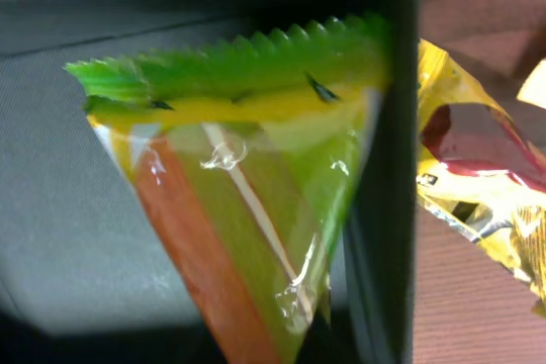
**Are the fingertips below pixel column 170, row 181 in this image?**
yes

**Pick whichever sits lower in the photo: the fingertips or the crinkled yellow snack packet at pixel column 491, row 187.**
the fingertips

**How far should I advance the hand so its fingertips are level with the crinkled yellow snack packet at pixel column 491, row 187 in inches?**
1.1 in

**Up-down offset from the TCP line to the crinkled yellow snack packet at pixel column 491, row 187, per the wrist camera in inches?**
0.9 in up

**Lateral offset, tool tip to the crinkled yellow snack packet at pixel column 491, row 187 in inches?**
3.1 in right

